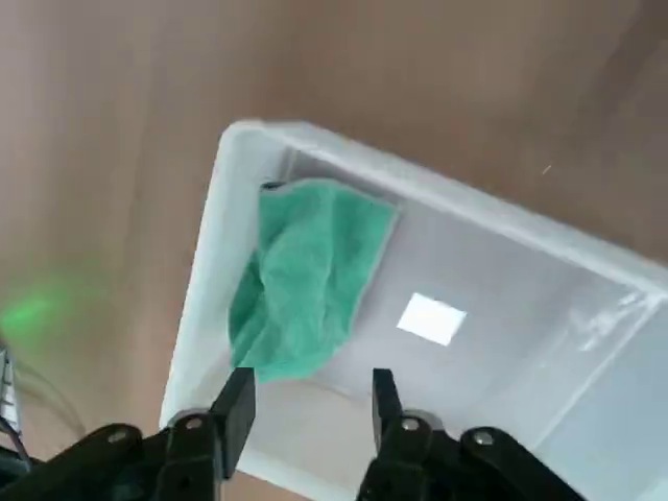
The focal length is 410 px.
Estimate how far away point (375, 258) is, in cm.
31.1
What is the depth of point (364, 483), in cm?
7.7
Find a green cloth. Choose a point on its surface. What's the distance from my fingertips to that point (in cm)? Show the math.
Where the fingertips would meet: at (314, 387), depth ≈ 15.6 cm
Green cloth: at (326, 232), depth ≈ 29.1 cm
Forward = object depth - fingertip depth = 29.1 - 15.6 = 13.5 cm
Right of the fingertips ≈ 0.1 cm
Down from the fingertips ≈ -6.8 cm
Straight-line distance = √(forward² + right² + down²) = √(13.5² + 0.1² + (-6.8)²) = 15.1 cm
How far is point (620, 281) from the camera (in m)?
0.29
